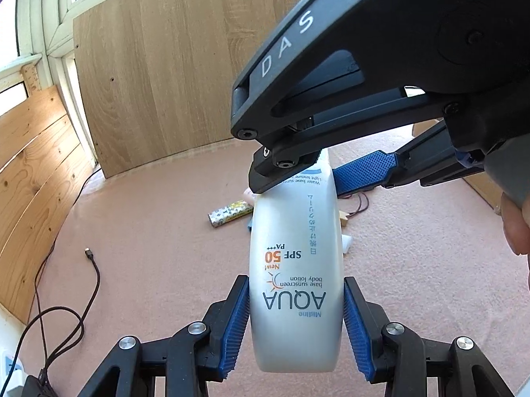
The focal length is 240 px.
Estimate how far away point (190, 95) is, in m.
0.411
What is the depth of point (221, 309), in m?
0.086
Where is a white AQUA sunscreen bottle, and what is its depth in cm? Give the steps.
Pixel: (295, 264)
Endpoints: (249, 261), (342, 261)
Span in the image = 342 − 249 = 93 px
True span ≈ 4.3 cm
Depth = focal length × true span / span in the image = 240 × 4.3 / 93 = 11.1 cm
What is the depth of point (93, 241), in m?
0.284
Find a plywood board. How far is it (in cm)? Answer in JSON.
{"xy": [161, 52], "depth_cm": 34.4}
